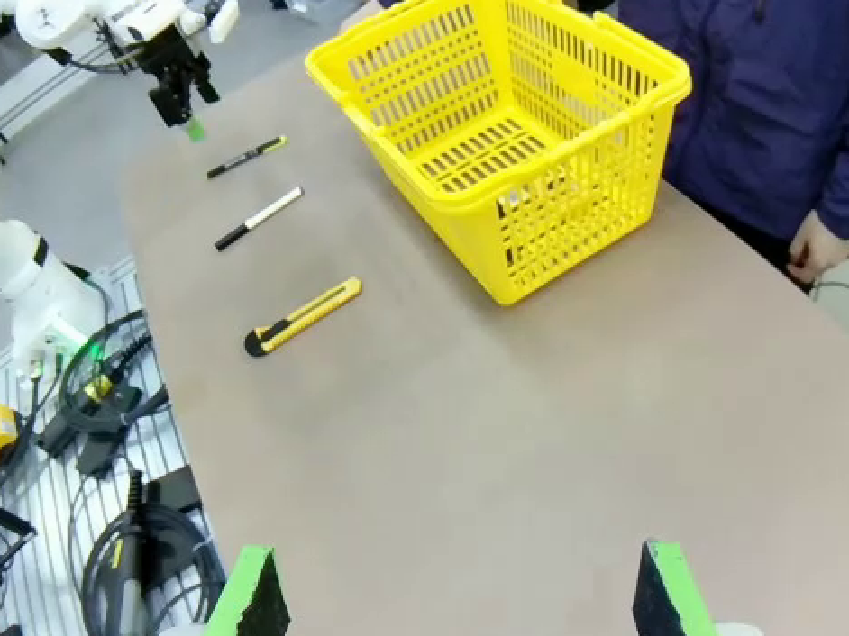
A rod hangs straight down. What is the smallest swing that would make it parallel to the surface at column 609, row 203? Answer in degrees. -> 9
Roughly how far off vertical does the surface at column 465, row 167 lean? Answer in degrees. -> 88
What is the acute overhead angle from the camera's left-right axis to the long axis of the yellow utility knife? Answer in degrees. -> 24
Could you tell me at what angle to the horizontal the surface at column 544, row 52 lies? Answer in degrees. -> 82
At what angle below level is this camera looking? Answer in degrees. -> 50
